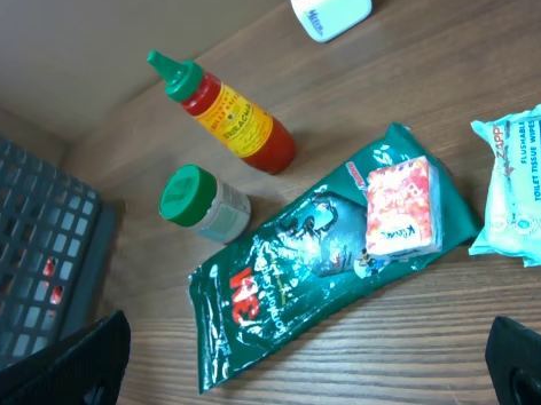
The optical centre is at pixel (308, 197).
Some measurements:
**Question:** Please determine the vector pointing from the gripper's fingertips to the green pouch, with components in millimetres along the camera axes (x right, y down, z forward).
**Answer:** (-22, 40, 256)

**Question:** What translation, in millimetres, carries the fingertip point onto the bottle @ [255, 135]? Express it along the camera axes: x right, y down, z forward.
**Answer:** (-55, -101, 296)

**Question:** What would the camera-frame (x right, y down, z forward) coordinates of the green lid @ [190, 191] be, in millimetres, if you shifted the origin to the gripper's fingertips?
**Answer:** (-120, -42, 286)

